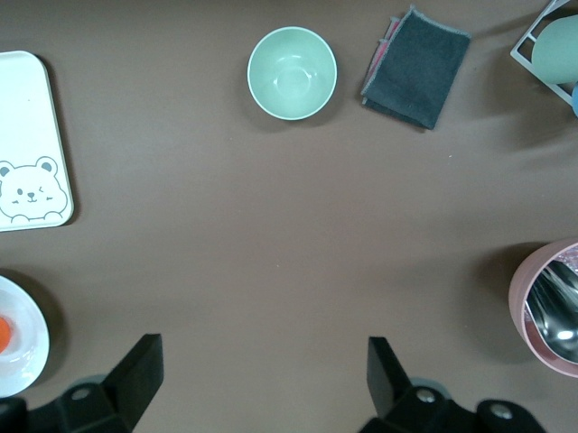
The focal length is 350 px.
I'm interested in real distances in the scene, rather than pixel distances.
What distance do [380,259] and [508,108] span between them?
29.6 cm

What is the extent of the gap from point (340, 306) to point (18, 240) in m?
0.545

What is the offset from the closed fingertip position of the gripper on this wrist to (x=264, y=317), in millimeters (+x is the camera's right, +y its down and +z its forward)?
(-34, 104, 414)

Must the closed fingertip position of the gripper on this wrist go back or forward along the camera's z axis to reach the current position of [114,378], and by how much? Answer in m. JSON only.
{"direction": "back", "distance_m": 0.049}

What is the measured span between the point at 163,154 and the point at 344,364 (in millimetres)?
453

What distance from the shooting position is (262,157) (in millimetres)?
541

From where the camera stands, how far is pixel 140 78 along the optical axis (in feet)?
1.740

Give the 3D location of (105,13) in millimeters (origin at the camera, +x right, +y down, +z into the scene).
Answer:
(-279, -307, 519)

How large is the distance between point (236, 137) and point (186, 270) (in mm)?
229

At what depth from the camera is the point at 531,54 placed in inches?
19.87

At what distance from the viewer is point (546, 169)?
1.733ft

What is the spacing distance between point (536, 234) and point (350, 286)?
0.302 metres

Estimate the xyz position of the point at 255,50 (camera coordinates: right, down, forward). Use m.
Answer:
(-0.049, -0.230, 0.475)

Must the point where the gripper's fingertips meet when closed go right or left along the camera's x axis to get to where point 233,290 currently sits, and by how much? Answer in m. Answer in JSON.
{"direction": "left", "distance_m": 0.084}

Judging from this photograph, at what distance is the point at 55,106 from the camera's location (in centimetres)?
54.1

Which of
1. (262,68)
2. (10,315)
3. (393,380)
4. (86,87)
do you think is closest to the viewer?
(393,380)

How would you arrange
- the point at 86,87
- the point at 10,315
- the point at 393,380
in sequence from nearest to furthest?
1. the point at 393,380
2. the point at 86,87
3. the point at 10,315

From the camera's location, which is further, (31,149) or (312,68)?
(31,149)

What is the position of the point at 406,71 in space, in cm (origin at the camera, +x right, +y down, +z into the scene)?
(16.6, -21.1, 50.0)

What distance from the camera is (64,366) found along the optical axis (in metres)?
0.605

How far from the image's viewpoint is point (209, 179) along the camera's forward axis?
549 mm

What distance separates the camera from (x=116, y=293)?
58.2 centimetres

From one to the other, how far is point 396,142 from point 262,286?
31.0cm

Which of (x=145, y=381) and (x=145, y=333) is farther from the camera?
(x=145, y=333)

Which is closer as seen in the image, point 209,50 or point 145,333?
point 209,50

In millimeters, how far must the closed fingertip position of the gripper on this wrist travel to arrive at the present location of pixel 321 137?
416

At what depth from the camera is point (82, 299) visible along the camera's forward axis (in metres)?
0.586
